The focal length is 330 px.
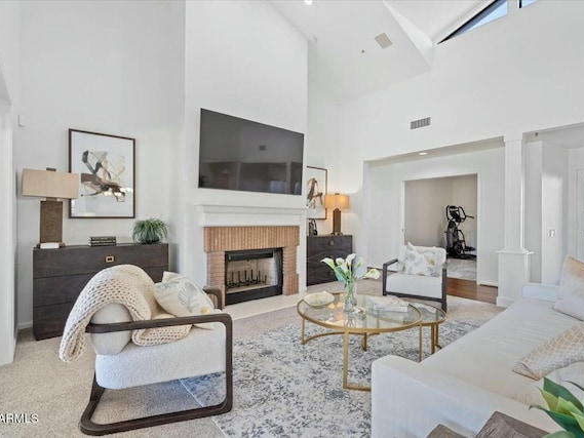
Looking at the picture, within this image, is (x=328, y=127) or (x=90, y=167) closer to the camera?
(x=90, y=167)

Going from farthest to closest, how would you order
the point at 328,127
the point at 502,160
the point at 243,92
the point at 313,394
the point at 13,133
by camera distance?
the point at 328,127
the point at 502,160
the point at 243,92
the point at 13,133
the point at 313,394

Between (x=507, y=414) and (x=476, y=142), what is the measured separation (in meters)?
4.62

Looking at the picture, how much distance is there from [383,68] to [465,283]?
156 inches

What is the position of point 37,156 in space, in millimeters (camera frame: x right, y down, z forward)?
(-2754, -677, 3546)

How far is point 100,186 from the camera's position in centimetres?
388

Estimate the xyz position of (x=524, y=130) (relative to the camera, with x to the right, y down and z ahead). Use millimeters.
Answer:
(3034, -1149, 4257)

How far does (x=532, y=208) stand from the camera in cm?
490

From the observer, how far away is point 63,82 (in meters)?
3.68

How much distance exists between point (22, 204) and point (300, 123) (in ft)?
12.1

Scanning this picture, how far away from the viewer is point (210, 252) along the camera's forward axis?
4.10 metres

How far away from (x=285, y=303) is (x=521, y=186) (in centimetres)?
351

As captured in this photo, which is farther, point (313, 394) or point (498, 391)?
point (313, 394)

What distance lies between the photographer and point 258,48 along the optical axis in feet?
15.3

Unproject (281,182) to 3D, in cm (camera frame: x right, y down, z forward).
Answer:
(-15, -54, 483)

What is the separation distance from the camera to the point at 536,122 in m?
4.16

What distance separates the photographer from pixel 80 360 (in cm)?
274

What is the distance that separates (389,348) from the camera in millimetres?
2944

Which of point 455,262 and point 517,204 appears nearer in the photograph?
point 517,204

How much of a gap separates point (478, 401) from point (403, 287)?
3048 mm

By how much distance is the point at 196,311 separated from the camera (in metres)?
2.16

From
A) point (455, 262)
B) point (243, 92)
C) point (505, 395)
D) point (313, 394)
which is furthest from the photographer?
point (455, 262)

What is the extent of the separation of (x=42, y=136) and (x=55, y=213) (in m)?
0.91
